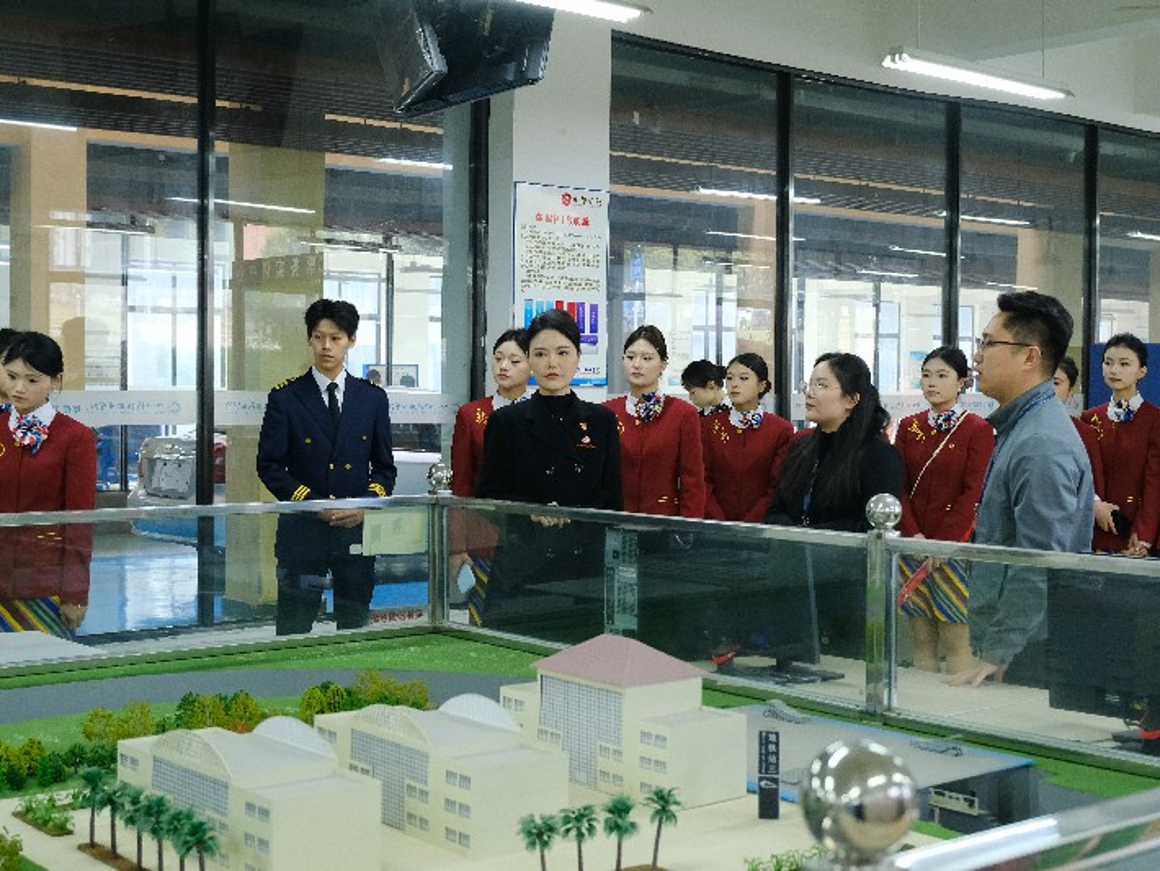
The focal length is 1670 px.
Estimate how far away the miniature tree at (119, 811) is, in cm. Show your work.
Edge pixels: (130, 787), (112, 852)
Actual size ≈ 10.7 cm
Apparent size = sqrt((130 - 112)^2 + (852 - 787)^2) = 67 px
Depth = focal length * actual size / apparent size = 1670 * 10.7 / 67 = 266.7 cm
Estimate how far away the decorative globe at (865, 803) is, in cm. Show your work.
Edge pixels: (858, 739), (858, 867)
Actual size ≈ 8.3 cm
Apparent size = 867 - 739 = 128 px
Depth = focal length * actual size / apparent size = 1670 * 8.3 / 128 = 108.3 cm
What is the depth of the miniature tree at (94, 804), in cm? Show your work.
Edge pixels: (94, 767), (94, 844)
Actual size ≈ 12.4 cm
Apparent size = 844 - 767 = 77 px
Depth = focal length * actual size / apparent size = 1670 * 12.4 / 77 = 268.9 cm
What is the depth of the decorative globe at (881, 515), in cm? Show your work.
Edge pixels: (883, 493), (883, 533)
Actual size ≈ 8.4 cm
Apparent size = 533 - 493 = 40 px
Depth = focal length * actual size / apparent size = 1670 * 8.4 / 40 = 350.7 cm
